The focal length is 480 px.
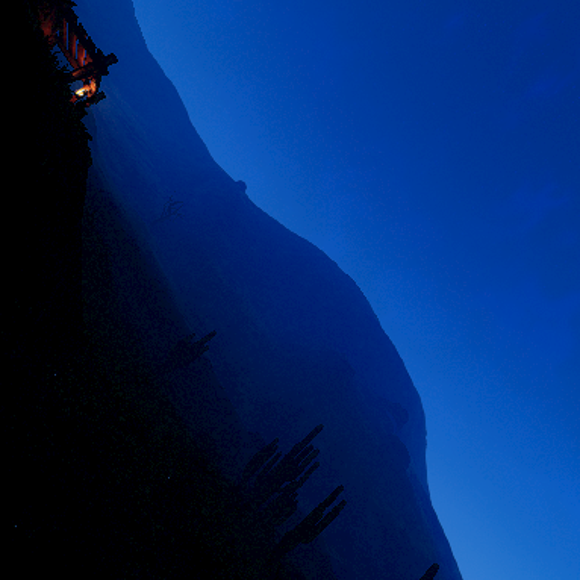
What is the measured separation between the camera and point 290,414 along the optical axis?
62270mm

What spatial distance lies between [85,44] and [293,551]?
101 ft

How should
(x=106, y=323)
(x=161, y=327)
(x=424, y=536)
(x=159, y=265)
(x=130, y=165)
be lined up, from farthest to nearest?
(x=130, y=165) > (x=424, y=536) > (x=159, y=265) > (x=161, y=327) > (x=106, y=323)

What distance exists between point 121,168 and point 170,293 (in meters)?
31.6

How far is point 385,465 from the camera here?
224 feet

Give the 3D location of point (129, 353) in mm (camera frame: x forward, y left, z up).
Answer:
(23375, 7270, -2806)

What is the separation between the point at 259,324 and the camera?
254 ft

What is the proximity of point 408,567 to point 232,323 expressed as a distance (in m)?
34.8

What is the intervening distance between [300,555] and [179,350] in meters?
16.1

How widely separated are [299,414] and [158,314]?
30.2 meters

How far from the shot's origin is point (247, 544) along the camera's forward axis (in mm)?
17099

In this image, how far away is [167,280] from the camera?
58996mm

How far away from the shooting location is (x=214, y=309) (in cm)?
6729

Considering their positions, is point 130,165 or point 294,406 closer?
point 294,406

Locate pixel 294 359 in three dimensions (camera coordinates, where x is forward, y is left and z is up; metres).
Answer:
(74.69, -0.80, -10.22)

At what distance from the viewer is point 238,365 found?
6258cm

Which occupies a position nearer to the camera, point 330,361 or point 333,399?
point 333,399

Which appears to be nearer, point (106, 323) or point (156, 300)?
point (106, 323)

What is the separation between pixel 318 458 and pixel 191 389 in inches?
1035

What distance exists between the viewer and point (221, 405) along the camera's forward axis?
1660 inches

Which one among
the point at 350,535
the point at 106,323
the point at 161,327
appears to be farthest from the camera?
the point at 350,535

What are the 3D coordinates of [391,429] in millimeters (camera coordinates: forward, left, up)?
(81351, -16603, -22374)

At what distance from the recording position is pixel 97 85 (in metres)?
15.4
